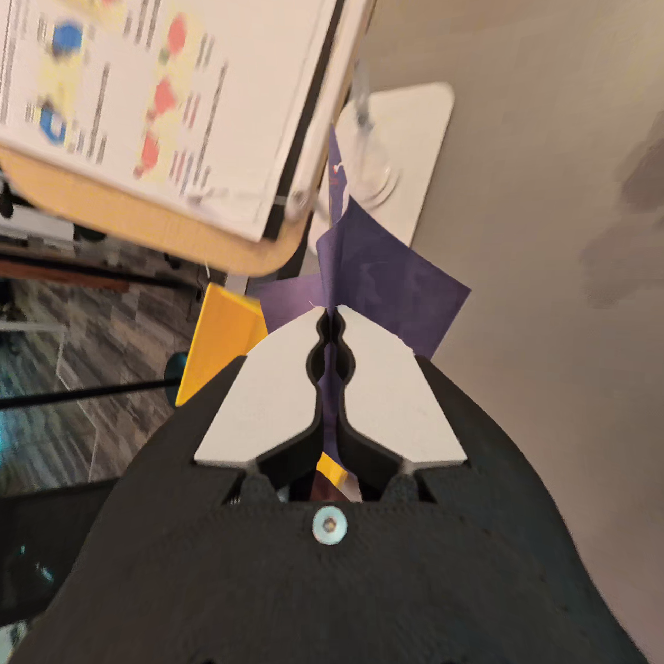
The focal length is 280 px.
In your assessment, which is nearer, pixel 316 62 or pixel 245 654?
pixel 245 654

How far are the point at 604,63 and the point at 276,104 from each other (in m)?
0.313

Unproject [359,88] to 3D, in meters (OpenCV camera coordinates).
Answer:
(0.032, -0.285, 0.325)

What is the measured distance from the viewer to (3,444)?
4.736 metres

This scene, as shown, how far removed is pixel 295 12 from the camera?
0.704 feet

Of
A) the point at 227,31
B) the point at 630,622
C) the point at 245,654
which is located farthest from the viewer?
the point at 630,622

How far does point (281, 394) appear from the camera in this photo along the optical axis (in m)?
0.080

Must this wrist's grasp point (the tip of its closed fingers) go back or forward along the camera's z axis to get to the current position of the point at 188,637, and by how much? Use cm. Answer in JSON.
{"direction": "back", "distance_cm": 10.5}

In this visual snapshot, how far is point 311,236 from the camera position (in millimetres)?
444

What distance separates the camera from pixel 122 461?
231.2 centimetres

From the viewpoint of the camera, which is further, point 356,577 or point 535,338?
point 535,338

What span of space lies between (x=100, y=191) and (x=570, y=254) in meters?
0.427

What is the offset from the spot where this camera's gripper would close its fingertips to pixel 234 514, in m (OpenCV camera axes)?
(-0.018, 0.044, -0.092)

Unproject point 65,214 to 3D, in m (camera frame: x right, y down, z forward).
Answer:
(-0.216, -0.095, 0.225)

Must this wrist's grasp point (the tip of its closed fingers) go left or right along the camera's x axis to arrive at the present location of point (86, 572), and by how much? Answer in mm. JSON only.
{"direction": "left", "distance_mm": 41}

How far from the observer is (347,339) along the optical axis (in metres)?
0.102

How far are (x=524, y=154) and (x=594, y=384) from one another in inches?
9.61

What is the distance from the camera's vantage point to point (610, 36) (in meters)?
0.262

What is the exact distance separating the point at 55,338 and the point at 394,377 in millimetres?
4693

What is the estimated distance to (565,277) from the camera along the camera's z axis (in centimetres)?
27.7

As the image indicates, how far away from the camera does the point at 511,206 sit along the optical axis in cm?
30.2

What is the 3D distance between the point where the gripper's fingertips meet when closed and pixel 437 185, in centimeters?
29.5

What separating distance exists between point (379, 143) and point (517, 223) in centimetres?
21.4

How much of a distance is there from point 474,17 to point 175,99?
1.180 feet

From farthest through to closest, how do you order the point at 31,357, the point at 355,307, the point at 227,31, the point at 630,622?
the point at 31,357
the point at 630,622
the point at 227,31
the point at 355,307

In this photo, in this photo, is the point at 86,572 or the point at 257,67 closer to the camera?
the point at 86,572

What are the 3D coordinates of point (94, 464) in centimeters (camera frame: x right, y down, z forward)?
(-224.5, 125.1, 263.4)
